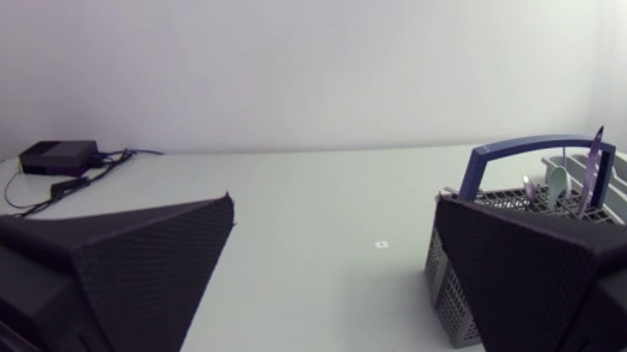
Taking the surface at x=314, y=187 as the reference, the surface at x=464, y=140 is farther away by 193 millimetres.
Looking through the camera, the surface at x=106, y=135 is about 758 millimetres away.
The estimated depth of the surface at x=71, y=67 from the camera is 662 millimetres.
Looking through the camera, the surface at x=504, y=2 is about 658 millimetres away.
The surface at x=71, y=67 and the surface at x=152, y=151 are 345 millimetres apart.
